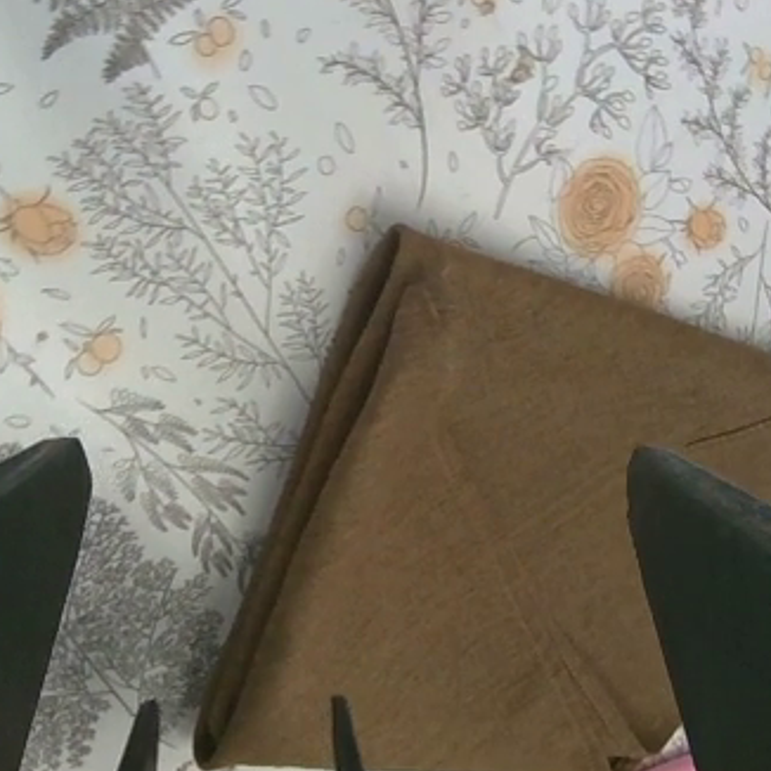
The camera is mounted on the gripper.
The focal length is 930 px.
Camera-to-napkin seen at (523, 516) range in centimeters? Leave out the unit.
39.5
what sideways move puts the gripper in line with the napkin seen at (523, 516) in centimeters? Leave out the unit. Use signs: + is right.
6.9
